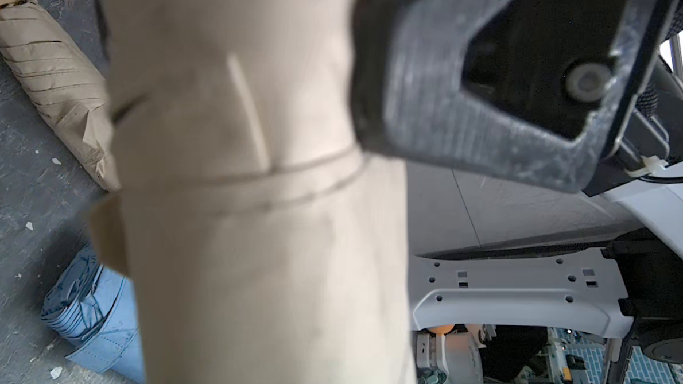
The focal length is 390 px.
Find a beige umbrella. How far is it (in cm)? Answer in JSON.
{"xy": [61, 81], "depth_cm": 27.8}
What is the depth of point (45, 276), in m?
0.280
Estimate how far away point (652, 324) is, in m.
0.308
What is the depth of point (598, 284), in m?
0.328
